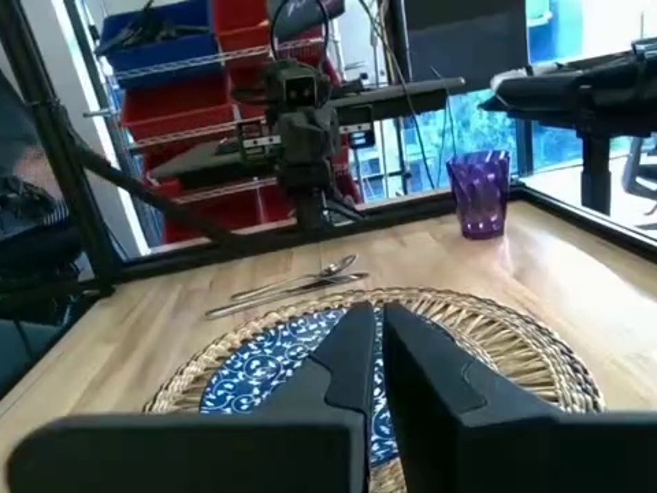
- Which one is closer to the lens, the spot at pixel (585, 240) or the spot at pixel (593, 191), in this image?
- The spot at pixel (585, 240).
- Is the camera closer to the spot at pixel (460, 199) than to the spot at pixel (400, 211)? Write 1 for yes and 0 for no.
- 1
- Seen from the camera, which is farther off, the spot at pixel (219, 354) or the spot at pixel (282, 280)?
- The spot at pixel (282, 280).
- Please report the distance between the lens and the spot at pixel (267, 295).
- Around 60.4 cm.
- The spot at pixel (219, 354) and the spot at pixel (585, 240): distance?
- Around 47.5 cm.
- Please give distance of the spot at pixel (267, 295) from the spot at pixel (460, 199).
- Around 31.1 cm.
